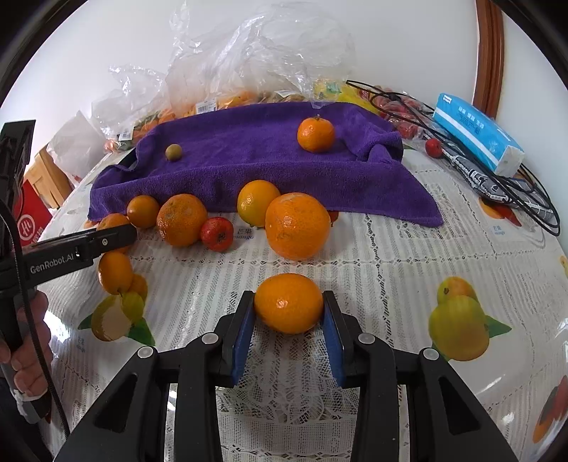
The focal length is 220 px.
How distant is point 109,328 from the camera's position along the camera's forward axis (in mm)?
112

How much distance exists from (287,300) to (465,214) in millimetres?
193

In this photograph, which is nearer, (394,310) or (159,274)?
(394,310)

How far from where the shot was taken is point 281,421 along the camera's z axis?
0.261 feet

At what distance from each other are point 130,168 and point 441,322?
0.36m

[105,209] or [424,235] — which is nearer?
[424,235]

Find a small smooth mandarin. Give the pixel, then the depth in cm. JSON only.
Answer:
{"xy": [288, 302], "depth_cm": 10.0}

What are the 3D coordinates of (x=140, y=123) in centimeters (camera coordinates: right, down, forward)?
(-30.0, -24.1, 32.3)

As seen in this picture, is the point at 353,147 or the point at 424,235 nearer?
the point at 424,235

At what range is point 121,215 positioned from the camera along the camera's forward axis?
6.22 inches

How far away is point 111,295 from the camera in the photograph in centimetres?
13.3

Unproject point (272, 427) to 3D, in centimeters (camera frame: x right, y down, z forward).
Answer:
(-0.8, 9.0, 7.7)

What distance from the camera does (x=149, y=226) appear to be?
0.18 m

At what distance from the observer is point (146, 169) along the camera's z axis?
0.24 m

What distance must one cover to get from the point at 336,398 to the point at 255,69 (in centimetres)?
42.6

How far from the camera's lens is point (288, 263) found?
0.15 meters

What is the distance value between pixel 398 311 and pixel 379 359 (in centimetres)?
6.5

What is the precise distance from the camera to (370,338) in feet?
0.24
